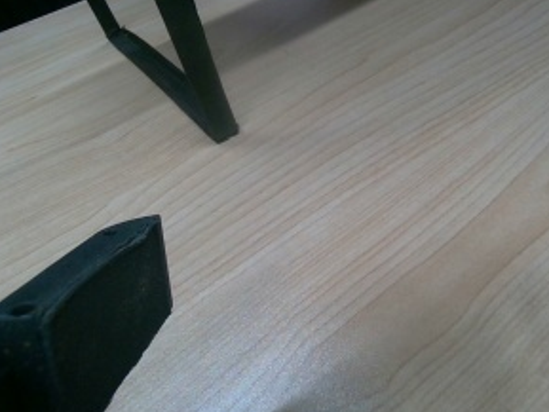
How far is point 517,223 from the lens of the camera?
16.2 cm

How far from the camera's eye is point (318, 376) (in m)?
0.144

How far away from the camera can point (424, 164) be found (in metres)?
0.200

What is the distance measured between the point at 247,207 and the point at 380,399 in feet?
0.367

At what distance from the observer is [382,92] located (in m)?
0.252

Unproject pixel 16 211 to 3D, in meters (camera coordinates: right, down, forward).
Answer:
(-0.150, 0.003, 0.260)

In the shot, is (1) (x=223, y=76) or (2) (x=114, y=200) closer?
(2) (x=114, y=200)

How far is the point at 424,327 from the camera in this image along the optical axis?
144mm

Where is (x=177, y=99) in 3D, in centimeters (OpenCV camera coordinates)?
(-6.4, -7.1, 28.6)

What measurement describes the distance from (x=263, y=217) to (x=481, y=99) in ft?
0.462

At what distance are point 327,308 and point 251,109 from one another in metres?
0.159

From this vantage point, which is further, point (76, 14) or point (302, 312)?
point (76, 14)

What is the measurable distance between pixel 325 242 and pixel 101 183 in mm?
149

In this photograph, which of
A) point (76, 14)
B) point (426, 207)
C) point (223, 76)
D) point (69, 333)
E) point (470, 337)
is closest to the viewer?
point (69, 333)

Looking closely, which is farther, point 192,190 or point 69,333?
point 192,190

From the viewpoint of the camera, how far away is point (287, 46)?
32.6cm

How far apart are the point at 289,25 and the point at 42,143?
21.2 cm

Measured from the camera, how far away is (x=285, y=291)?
0.564 feet

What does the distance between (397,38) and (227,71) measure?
13.1 cm

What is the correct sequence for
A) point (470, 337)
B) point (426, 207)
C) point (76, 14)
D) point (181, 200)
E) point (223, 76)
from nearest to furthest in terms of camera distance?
point (470, 337)
point (426, 207)
point (181, 200)
point (223, 76)
point (76, 14)

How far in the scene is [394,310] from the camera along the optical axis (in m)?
0.152

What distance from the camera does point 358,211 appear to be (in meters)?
0.191

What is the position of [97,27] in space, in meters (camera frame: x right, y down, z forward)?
(-0.183, -0.187, 0.456)
